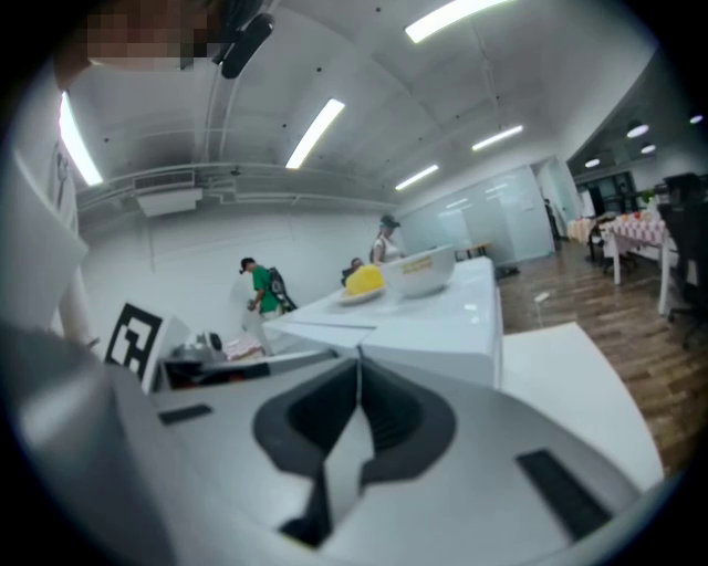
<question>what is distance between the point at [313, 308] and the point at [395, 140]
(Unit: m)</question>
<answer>Somewhere around 4.57 m.</answer>
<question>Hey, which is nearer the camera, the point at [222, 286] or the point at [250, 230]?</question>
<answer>The point at [222, 286] is nearer the lens.</answer>
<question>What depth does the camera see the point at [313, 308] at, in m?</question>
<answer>It's about 0.38 m away.</answer>
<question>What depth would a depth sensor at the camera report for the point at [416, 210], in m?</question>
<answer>I'd say 5.19 m.</answer>
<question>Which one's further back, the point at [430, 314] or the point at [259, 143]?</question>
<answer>The farther one is the point at [259, 143].</answer>
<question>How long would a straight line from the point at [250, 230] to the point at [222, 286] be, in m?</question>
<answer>Roughly 1.16 m in a straight line.</answer>
